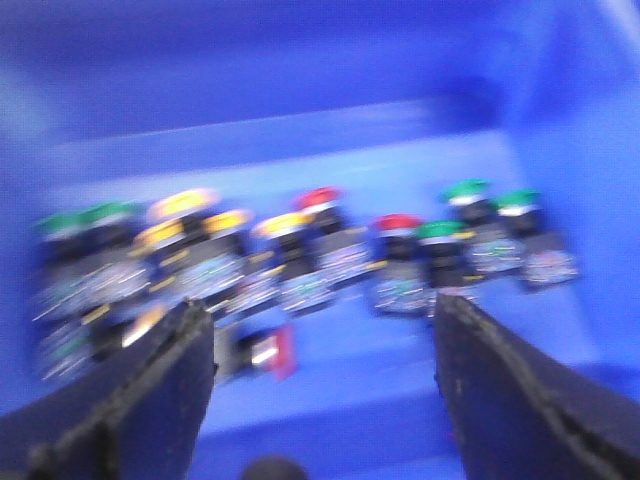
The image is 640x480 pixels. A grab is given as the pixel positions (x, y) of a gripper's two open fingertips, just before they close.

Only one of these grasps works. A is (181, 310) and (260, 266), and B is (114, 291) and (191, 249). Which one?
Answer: A

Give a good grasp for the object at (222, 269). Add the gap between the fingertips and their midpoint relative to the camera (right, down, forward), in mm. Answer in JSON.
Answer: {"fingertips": [[162, 270], [237, 233]], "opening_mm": 58, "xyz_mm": [-87, 24, 354]}

